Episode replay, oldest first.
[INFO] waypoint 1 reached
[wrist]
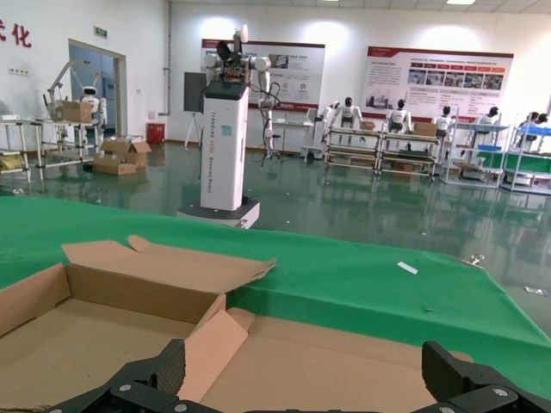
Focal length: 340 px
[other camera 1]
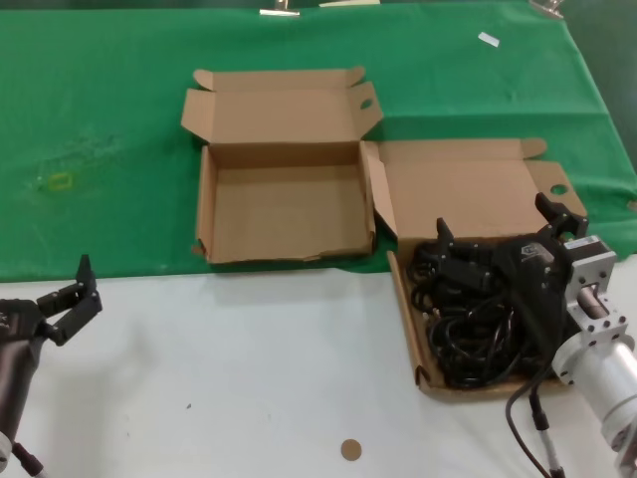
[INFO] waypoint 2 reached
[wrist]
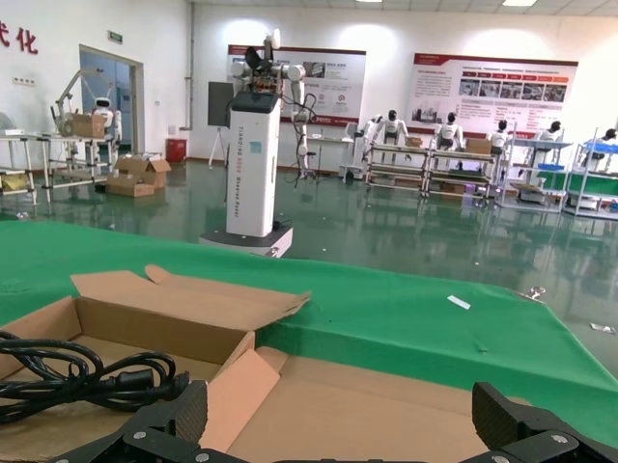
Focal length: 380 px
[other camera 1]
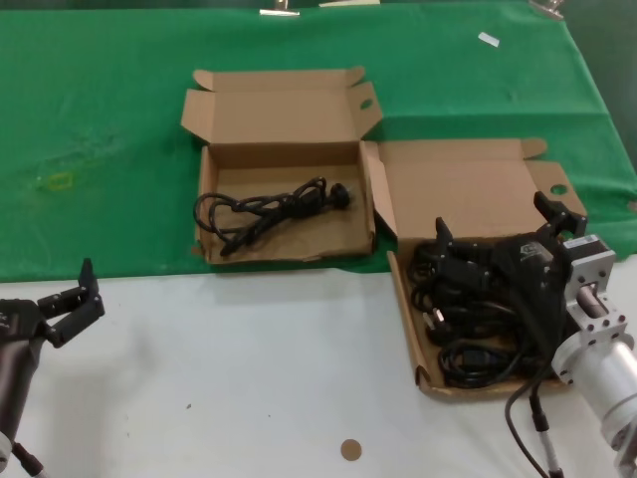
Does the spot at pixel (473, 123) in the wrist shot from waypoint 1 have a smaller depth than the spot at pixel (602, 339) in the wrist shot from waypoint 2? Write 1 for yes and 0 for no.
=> 0
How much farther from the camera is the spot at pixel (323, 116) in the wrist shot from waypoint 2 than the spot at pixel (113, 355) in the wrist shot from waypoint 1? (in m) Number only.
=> 6.1
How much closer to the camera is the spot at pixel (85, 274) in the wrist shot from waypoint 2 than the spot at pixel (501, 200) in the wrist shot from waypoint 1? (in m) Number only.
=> 4.1
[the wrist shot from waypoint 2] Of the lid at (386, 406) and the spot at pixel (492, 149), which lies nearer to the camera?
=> lid at (386, 406)
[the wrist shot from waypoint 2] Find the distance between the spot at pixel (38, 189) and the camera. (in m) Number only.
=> 4.5
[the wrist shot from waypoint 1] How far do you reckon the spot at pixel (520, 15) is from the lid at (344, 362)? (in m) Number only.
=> 7.4
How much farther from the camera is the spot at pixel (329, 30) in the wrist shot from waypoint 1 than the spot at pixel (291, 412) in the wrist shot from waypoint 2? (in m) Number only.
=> 5.7
